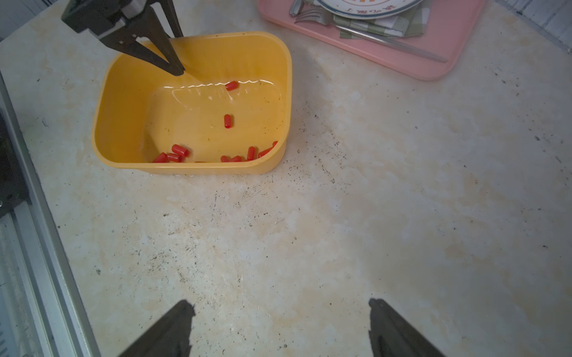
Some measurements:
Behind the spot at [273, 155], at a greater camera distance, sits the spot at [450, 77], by 5 cm.
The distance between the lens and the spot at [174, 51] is 25 cm.
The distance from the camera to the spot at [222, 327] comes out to 25 cm.
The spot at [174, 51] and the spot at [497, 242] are 44 cm apart.
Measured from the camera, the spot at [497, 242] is 23 cm away.
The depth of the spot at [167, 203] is 29 cm.
